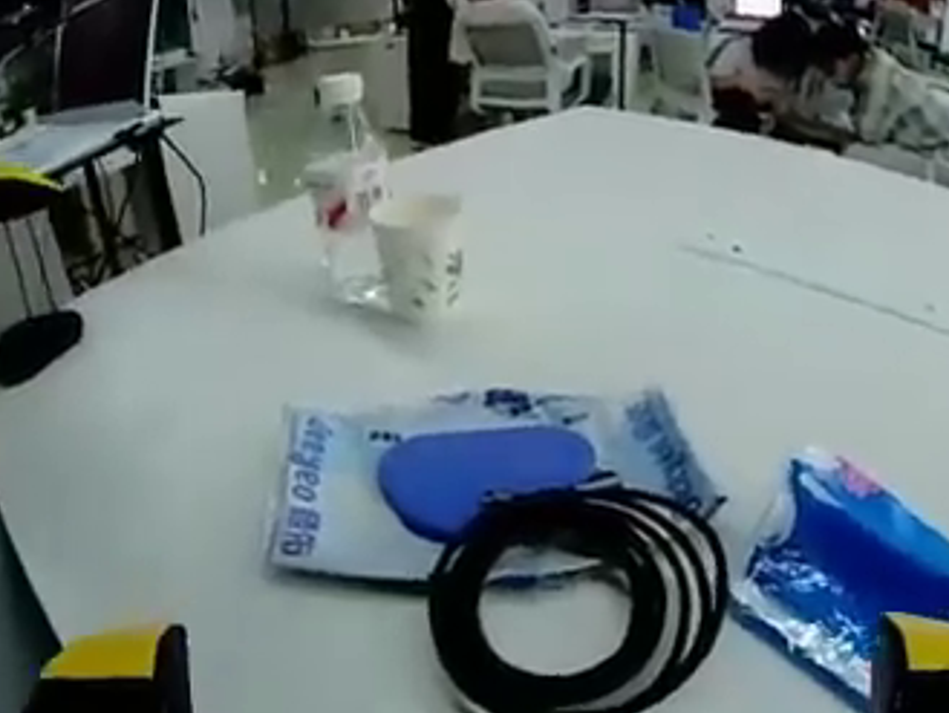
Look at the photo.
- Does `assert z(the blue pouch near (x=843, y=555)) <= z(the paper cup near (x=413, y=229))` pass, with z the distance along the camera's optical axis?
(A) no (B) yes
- B
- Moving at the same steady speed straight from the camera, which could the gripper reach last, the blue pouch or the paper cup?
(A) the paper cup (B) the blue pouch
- A
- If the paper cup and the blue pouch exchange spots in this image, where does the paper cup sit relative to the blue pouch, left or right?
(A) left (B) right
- B
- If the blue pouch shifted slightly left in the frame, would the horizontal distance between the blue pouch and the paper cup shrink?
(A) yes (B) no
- A
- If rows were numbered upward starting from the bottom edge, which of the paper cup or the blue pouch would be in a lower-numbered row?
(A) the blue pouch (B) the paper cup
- A
